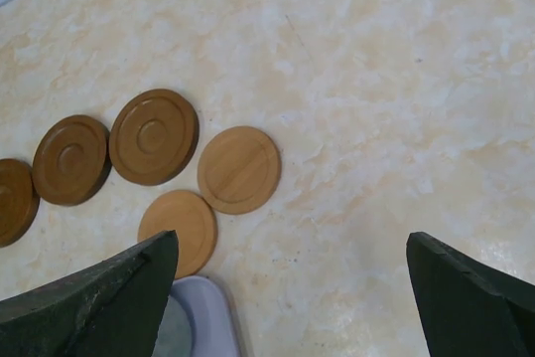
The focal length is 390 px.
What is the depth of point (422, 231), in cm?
33.0
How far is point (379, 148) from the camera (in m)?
0.36
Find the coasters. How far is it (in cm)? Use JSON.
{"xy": [239, 168], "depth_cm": 38.7}
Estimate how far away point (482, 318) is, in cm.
8.9
